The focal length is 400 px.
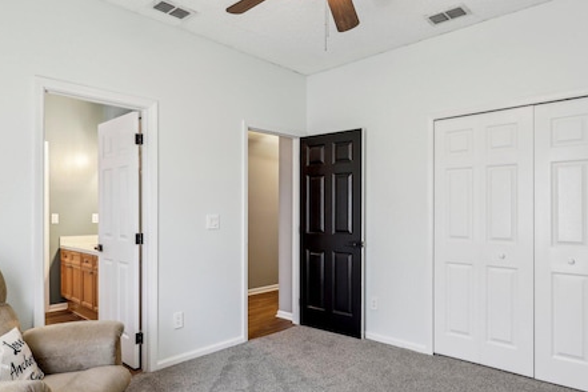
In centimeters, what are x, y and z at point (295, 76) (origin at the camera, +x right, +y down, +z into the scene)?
(1, -128, 441)

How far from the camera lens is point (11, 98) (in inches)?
95.4

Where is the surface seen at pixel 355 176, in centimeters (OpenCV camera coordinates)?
(59, -18, 394)

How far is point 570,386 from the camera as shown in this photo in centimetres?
284

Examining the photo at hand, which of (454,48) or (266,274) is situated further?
(266,274)

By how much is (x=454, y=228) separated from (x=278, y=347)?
6.12ft

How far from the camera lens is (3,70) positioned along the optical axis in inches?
94.5

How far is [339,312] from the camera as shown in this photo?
4.01 metres

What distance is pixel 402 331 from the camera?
3.68 metres

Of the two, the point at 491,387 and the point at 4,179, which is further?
the point at 491,387

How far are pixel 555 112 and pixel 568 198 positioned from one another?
62 cm

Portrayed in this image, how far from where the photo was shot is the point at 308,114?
453 cm

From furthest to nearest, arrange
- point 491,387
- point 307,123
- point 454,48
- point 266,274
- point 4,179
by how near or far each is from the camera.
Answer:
point 266,274
point 307,123
point 454,48
point 491,387
point 4,179

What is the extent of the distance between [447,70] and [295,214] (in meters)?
2.04

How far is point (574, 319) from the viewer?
287 centimetres

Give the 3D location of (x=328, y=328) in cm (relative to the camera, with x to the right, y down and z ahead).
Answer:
(35, 137, 411)

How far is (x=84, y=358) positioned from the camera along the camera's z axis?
6.74 ft

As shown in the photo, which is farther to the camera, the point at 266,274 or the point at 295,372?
the point at 266,274

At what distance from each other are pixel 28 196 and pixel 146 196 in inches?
33.0

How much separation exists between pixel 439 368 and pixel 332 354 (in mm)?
861

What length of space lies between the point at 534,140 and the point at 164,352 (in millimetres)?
3257

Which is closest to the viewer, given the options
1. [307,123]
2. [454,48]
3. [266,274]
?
[454,48]

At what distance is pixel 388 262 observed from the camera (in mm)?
3801
